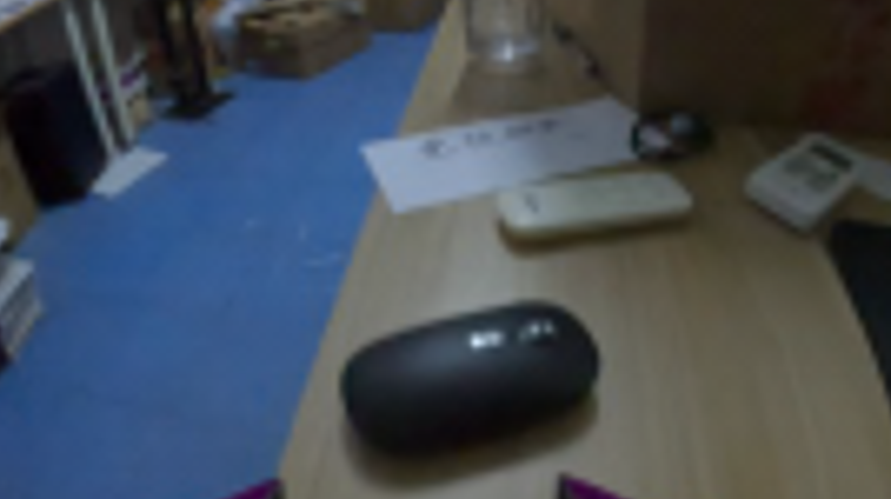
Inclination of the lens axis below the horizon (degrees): 38 degrees
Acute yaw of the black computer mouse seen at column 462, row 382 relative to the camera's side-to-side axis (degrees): 17 degrees
